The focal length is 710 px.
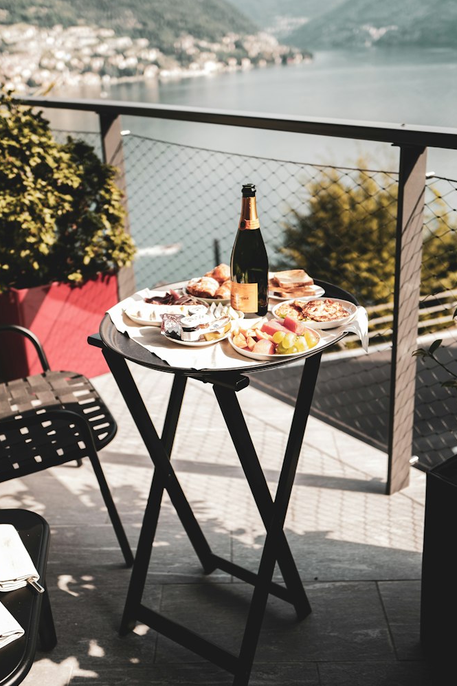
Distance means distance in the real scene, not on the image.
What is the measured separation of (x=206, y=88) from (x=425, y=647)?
17983mm

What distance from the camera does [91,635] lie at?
195cm

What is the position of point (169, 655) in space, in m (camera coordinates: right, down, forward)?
(-0.16, 0.84, 1.88)

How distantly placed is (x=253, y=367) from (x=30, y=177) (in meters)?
2.05

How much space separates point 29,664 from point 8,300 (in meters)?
2.18

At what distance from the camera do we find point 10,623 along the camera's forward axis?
1361 mm

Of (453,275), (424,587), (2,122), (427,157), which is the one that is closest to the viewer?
(424,587)

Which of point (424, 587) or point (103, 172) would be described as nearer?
point (424, 587)

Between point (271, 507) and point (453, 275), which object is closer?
point (271, 507)

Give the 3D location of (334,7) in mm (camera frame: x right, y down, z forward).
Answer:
(6276, -19891, 42622)

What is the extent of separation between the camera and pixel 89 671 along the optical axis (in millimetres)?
1816

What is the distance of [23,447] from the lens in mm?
2114

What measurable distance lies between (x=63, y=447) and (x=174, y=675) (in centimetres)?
71

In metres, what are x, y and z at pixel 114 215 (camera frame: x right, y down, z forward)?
(-0.54, -0.61, 3.37)

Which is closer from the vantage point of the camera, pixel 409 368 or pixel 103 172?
pixel 409 368

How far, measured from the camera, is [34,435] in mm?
2172

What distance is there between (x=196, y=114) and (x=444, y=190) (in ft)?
40.2

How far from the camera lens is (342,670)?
1.78 meters

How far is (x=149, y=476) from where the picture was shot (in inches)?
108

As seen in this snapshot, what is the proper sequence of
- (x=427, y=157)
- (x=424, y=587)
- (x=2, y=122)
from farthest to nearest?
(x=2, y=122) → (x=427, y=157) → (x=424, y=587)

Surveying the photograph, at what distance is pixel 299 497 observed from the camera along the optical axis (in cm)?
255

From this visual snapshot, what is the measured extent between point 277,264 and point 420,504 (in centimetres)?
1189

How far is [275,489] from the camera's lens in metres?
2.61
